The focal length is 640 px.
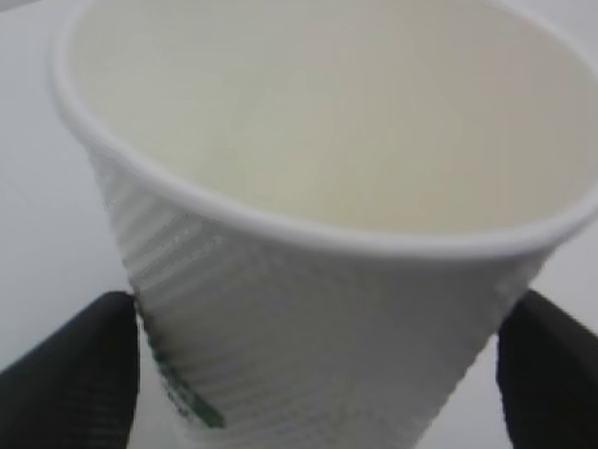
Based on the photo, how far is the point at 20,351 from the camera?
0.631ft

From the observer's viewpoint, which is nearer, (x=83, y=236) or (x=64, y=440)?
(x=64, y=440)

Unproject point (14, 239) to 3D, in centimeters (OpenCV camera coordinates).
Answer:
(-9.8, 0.5, 22.4)

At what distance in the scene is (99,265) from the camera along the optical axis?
0.716 feet

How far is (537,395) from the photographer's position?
0.104m

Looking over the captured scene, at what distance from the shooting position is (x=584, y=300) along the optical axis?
0.224 metres

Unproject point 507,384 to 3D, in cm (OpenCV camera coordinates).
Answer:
(3.7, 2.8, 11.6)

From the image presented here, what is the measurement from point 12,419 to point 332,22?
0.290ft

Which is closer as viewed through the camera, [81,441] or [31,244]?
[81,441]

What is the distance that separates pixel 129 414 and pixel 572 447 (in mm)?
73

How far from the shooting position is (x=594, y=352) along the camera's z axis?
0.310ft

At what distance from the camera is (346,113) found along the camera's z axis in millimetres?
136

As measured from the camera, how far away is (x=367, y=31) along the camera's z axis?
0.125 meters

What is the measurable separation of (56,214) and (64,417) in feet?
0.512

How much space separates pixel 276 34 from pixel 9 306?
5.20 inches

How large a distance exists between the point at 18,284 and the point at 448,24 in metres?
0.160

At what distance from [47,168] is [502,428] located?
0.188 m

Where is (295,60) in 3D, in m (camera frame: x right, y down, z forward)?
(-0.001, -0.034, 0.129)

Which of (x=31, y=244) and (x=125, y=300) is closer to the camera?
(x=125, y=300)

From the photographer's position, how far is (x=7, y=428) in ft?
0.254

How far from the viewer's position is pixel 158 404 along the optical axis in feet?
0.601
